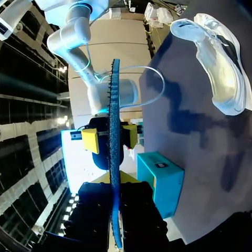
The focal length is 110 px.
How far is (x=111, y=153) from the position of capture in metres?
0.080

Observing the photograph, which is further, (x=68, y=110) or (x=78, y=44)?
(x=68, y=110)

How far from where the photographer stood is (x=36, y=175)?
3423 mm

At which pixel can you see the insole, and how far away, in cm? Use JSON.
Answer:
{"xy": [114, 105], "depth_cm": 8.6}

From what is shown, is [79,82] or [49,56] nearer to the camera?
[79,82]

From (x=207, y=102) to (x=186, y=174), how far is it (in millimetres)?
301

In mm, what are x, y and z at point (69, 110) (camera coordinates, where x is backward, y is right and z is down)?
(-5866, -3283, -929)

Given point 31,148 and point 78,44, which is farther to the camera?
point 31,148

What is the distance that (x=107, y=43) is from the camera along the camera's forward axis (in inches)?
76.03

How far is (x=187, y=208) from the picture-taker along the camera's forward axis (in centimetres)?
32.9

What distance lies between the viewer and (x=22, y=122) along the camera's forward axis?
305.1 cm

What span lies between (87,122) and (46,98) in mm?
4191

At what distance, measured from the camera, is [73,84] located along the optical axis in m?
1.967

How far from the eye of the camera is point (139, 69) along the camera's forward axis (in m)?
2.133

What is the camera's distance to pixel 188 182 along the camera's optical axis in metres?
0.368

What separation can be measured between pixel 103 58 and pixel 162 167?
7.513 feet

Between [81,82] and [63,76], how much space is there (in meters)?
5.355

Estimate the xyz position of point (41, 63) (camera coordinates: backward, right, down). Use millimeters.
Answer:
(-3719, -4153, -3252)
